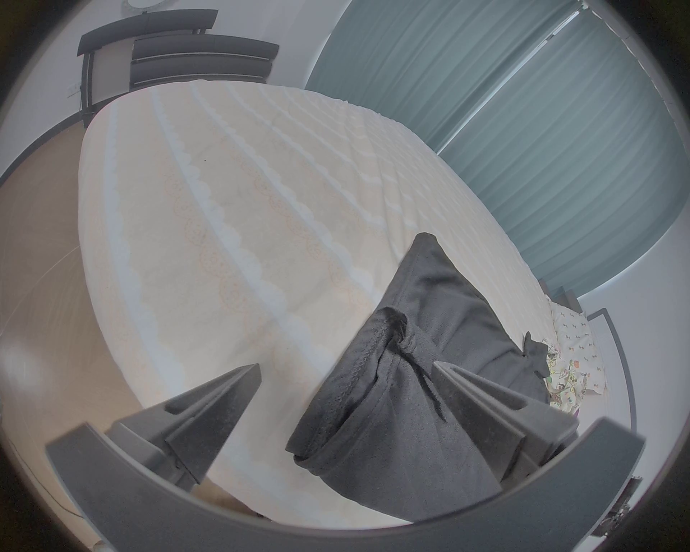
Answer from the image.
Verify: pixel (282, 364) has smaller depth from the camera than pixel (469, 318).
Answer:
yes
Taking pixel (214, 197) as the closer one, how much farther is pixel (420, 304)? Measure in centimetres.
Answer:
4.5
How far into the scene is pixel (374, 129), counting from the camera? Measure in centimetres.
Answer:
50.9
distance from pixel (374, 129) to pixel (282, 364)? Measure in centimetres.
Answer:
68.3
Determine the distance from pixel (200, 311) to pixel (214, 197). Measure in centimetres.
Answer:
10.0
